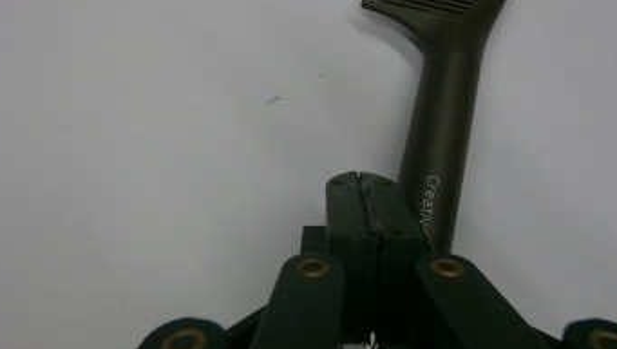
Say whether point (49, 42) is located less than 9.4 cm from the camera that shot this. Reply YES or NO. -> NO
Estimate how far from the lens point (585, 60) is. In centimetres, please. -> About 14.1 cm from the camera.
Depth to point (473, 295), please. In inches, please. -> 2.5 in from the camera.
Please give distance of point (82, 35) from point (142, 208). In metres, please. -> ~0.068 m
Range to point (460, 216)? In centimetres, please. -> Roughly 12.4 cm.
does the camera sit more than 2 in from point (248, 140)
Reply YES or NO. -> YES
